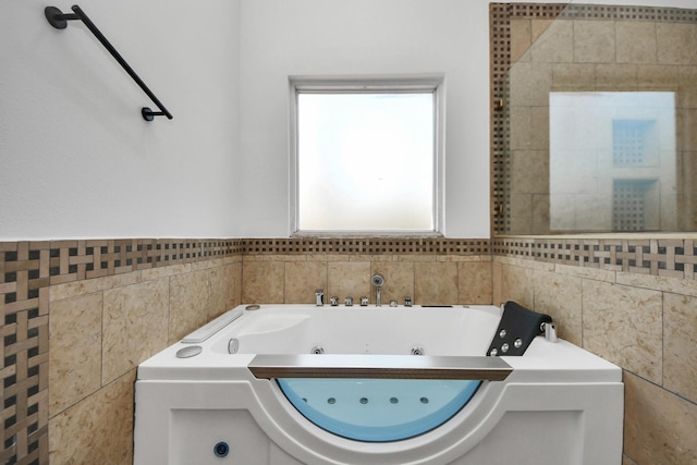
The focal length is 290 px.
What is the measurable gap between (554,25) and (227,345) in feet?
7.31

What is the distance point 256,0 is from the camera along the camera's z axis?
1788 mm

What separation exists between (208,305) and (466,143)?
172 centimetres

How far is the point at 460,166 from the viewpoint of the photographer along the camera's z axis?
1.80m

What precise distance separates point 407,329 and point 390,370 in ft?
2.71

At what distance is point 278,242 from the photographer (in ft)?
5.93

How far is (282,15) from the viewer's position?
179 cm

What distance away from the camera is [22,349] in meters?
0.59

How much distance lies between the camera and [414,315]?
65.6 inches

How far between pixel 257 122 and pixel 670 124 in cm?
200

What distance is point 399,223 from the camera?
1.92m

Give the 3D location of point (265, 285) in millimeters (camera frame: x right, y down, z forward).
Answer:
(-516, 330, 1794)

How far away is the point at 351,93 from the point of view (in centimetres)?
191

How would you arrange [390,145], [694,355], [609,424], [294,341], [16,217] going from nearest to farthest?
[16,217], [694,355], [609,424], [294,341], [390,145]

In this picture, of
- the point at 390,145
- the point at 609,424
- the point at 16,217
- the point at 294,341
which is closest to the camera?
the point at 16,217

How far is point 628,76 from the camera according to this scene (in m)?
1.28

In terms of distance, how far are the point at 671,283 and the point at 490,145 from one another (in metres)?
1.21

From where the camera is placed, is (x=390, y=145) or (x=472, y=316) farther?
(x=390, y=145)

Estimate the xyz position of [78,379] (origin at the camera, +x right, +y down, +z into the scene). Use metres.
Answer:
(-0.67, 0.37, 0.72)

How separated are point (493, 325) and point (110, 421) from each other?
159cm

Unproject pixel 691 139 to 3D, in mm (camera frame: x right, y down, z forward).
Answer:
(1299, -351, 1099)

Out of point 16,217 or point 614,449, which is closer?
point 16,217

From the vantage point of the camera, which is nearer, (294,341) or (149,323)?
(149,323)
